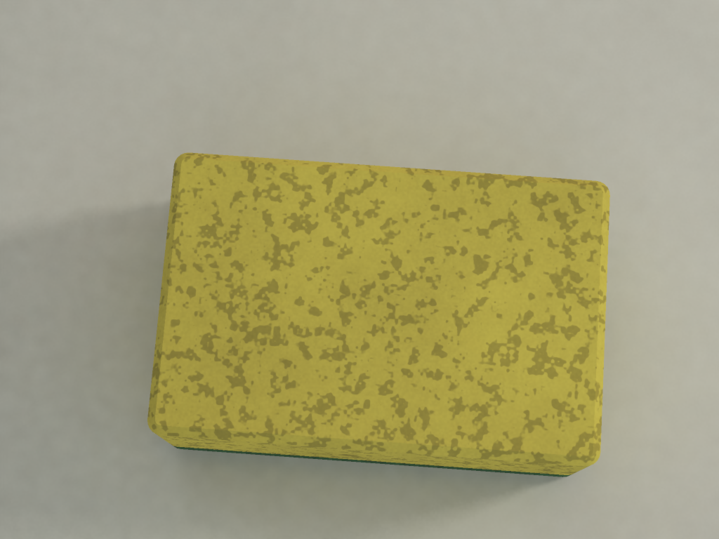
teleop here, will the sponge at <383, 315> fit between the pads at 6 in open?
Answer:
Yep
Along the viewing direction, how far away is the sponge at <383, 315>? I need it in inches. Roughly is fine.
Answer:
13 in
The sponge at <383, 315> — how long is it? I need it in inches. Roughly is fine.
Answer:
4 in
